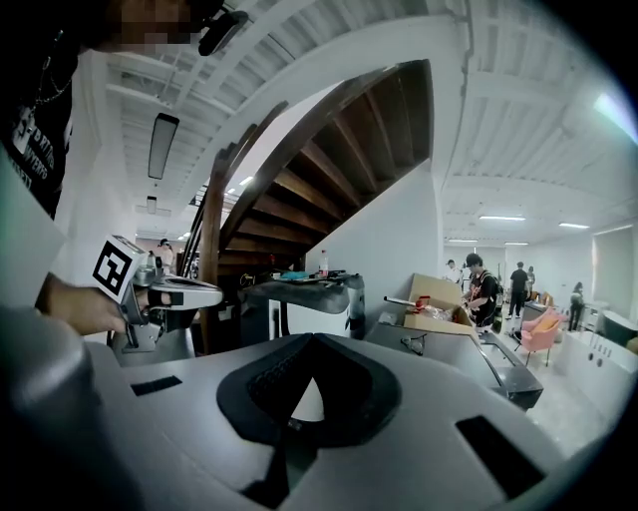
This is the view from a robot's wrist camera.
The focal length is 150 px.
(1) What depth would a depth sensor at the camera report for the surface at column 407, row 235 (m)? Roughly is fine. Answer in JSON.
Solution: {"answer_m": 1.6}
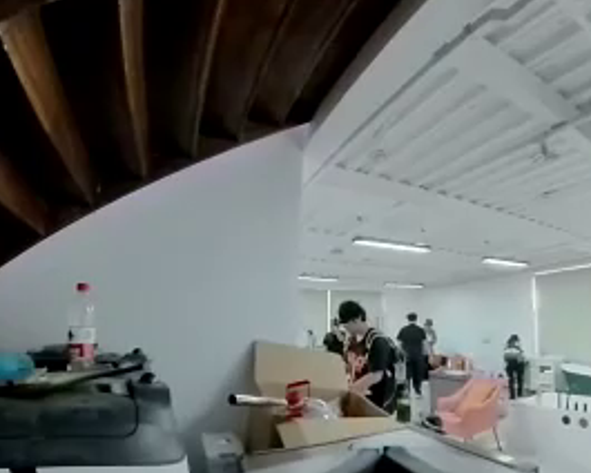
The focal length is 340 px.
(2) What depth would a depth sensor at the camera report for the surface at column 429, row 295 (m)? Roughly is fine. Answer in JSON.
Solution: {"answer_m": 6.5}
